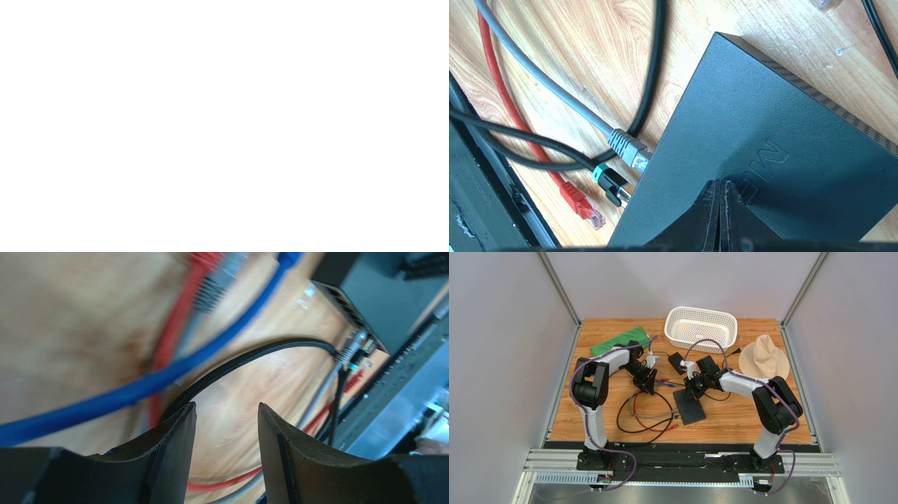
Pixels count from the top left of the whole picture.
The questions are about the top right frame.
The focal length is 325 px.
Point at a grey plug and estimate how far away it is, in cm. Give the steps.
Location: (630, 150)
Opposite edges: (622, 159), (637, 139)
Size in pixels = √((637 - 622)² + (159 - 139)²) = 25 px
Real size ≈ 1.4 cm
Depth = focal length · real size / size in pixels = 325 · 1.4 / 25 = 18.2 cm
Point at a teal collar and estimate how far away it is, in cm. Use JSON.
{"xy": [600, 171], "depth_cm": 19.8}
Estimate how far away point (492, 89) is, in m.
0.257
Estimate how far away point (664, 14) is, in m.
0.173
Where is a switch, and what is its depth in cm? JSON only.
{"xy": [781, 135], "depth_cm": 13.3}
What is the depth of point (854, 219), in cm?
12.8
